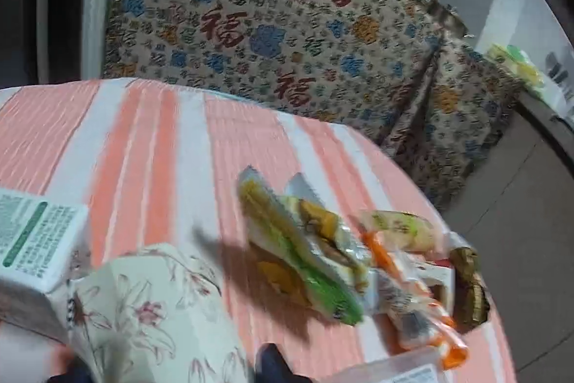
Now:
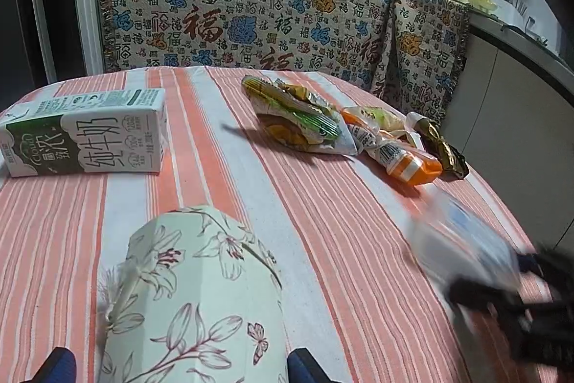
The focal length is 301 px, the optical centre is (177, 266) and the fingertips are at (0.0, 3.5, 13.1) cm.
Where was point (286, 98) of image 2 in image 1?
[302, 241]
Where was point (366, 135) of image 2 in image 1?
[393, 291]
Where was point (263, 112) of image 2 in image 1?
[259, 244]
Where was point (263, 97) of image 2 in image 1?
[266, 225]
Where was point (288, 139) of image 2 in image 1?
[285, 288]
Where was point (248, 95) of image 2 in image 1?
[243, 209]
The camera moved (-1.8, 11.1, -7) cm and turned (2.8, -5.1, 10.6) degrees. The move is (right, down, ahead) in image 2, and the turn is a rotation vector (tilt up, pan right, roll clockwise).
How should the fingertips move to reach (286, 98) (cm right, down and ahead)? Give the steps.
Match in image 1: (302, 241)
Lens distortion: too large to triangulate
Depth ≈ 19.3 cm
Right of the camera ≈ 8.3 cm
Down from the camera ≈ -12.9 cm
From the fingertips = (right, down, depth) - fingertips = (8.3, -12.9, 19.3) - (0.0, 3.5, 13.1) = (8.3, -16.4, 6.2) cm
Between the fingers? no
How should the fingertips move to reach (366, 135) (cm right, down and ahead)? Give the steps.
Match in image 1: (393, 291)
Lens distortion: too large to triangulate
Depth ≈ 20.8 cm
Right of the camera ≈ 16.5 cm
Down from the camera ≈ -11.5 cm
From the fingertips = (right, down, depth) - fingertips = (16.5, -11.5, 20.8) - (0.0, 3.5, 13.1) = (16.5, -15.0, 7.7) cm
Between the fingers? no
